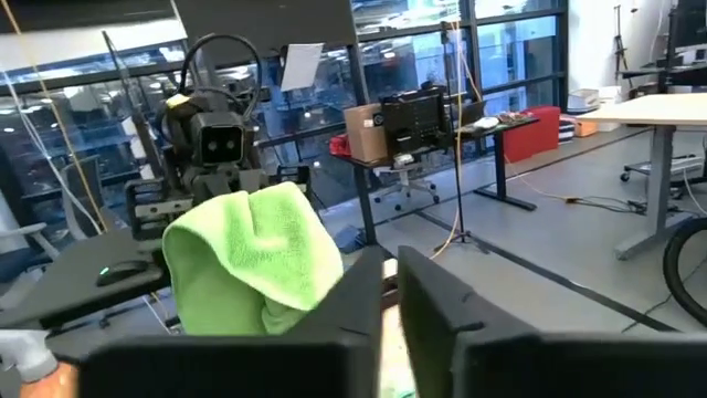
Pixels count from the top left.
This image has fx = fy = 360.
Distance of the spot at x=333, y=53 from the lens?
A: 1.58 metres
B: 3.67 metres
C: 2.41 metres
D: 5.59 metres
B
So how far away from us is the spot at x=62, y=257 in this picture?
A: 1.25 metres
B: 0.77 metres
A
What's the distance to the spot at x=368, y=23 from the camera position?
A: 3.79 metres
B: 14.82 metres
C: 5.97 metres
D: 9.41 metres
A
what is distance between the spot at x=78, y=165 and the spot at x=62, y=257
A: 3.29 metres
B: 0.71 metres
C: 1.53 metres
C
